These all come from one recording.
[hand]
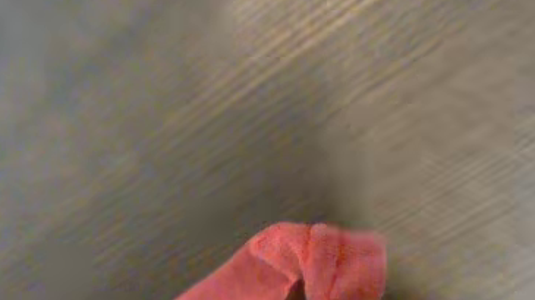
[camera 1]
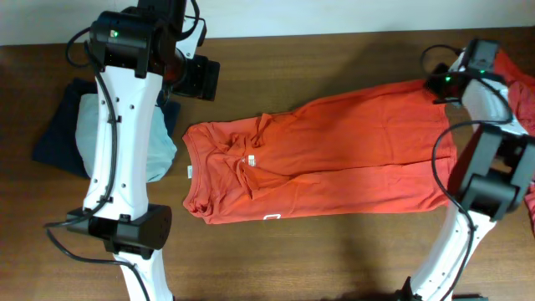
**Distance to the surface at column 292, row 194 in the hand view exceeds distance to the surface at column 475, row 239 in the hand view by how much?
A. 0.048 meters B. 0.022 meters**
B

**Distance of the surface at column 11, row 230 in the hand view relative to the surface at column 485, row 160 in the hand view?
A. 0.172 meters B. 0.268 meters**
A

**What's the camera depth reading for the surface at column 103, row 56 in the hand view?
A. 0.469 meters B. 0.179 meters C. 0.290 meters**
B

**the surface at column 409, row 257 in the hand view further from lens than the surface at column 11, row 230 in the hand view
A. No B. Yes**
A

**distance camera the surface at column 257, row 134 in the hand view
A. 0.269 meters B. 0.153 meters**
B

